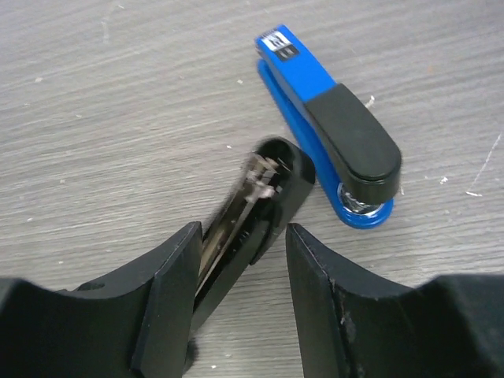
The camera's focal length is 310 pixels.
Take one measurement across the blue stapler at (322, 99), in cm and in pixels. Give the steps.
Actual size: about 14.9 cm
Edge pixels: (282, 25), (387, 218)
Size in pixels = sqrt((387 - 282)^2 + (218 - 25)^2) = 220 px
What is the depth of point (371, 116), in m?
0.15
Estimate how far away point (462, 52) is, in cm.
21.5
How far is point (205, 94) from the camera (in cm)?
25.7
